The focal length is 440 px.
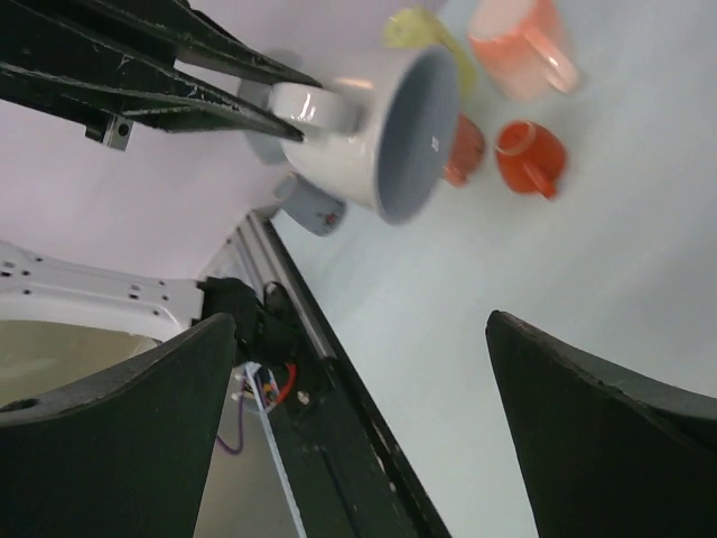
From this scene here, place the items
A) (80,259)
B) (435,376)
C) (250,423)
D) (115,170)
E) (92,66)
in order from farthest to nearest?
(80,259), (115,170), (250,423), (435,376), (92,66)

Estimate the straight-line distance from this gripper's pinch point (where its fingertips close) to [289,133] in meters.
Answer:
0.092

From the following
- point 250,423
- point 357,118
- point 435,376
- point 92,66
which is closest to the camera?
point 92,66

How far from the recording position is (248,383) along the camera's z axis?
620 millimetres

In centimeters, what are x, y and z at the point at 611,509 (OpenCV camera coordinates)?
(4.4, 4.2, 7.7)

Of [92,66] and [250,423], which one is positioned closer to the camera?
[92,66]

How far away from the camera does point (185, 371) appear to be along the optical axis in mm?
108

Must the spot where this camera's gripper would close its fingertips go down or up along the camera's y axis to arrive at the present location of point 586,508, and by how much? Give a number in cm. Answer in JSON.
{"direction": "down", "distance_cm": 2.9}

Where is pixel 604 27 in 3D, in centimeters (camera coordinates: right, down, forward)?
(25.3, -25.7, 45.6)

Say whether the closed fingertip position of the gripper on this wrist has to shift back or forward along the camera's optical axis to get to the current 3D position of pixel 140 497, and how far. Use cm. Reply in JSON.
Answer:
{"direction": "back", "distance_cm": 6.2}

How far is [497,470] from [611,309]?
160 millimetres

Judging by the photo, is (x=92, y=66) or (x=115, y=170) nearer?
(x=92, y=66)

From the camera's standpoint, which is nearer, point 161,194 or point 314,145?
point 314,145

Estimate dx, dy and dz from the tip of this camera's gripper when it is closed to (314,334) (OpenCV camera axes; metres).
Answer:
(-0.061, 0.063, 0.408)

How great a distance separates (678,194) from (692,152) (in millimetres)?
38

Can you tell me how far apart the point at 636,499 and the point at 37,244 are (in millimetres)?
821

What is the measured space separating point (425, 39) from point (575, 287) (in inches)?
12.62

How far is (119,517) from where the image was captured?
3.19 inches

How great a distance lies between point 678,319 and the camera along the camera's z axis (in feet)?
1.042

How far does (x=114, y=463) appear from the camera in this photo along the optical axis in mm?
78

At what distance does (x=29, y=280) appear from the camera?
1.263 feet

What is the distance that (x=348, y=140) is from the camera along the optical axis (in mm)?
186

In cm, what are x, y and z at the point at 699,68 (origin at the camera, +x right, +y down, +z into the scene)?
(29.2, -17.6, 37.6)

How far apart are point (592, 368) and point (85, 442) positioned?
0.097 meters

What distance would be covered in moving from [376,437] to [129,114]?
1.214 ft

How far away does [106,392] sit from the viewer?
8.1cm

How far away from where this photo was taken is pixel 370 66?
18.8 cm
